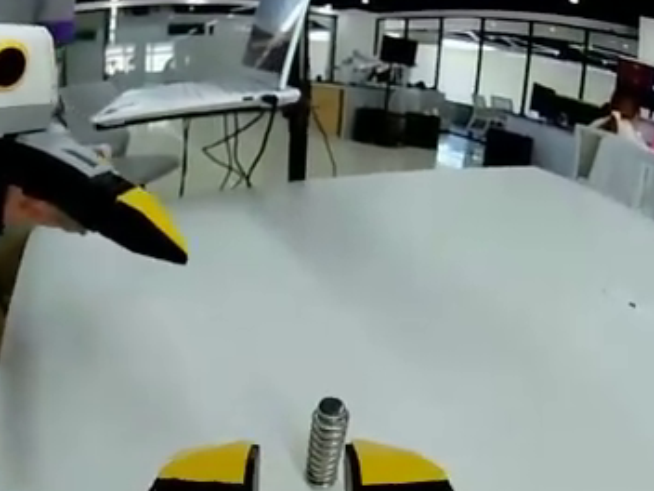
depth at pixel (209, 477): 8 centimeters
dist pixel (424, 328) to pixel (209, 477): 25 centimeters
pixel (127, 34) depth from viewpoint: 440 centimeters
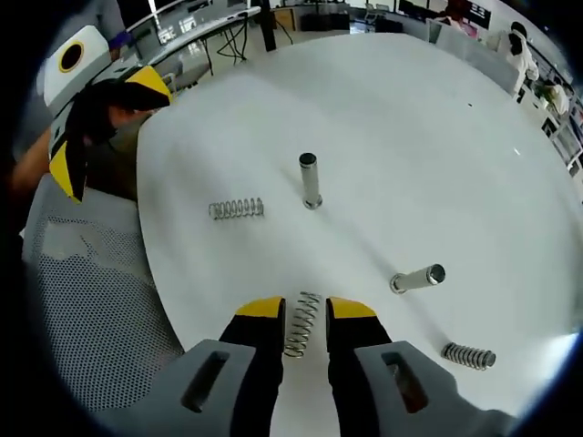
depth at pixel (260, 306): 9 centimeters
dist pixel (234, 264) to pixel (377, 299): 12 centimeters
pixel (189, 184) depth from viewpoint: 19 centimeters
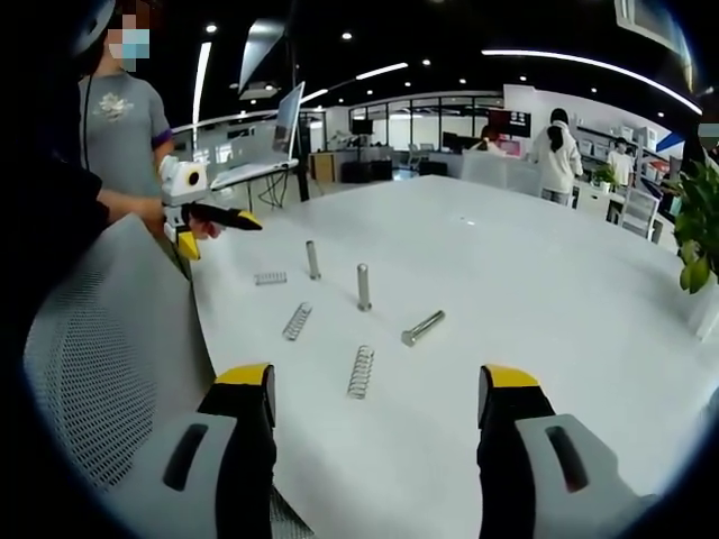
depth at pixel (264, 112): 431 centimeters
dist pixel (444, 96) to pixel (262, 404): 630 centimeters
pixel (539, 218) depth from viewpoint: 59 centimeters
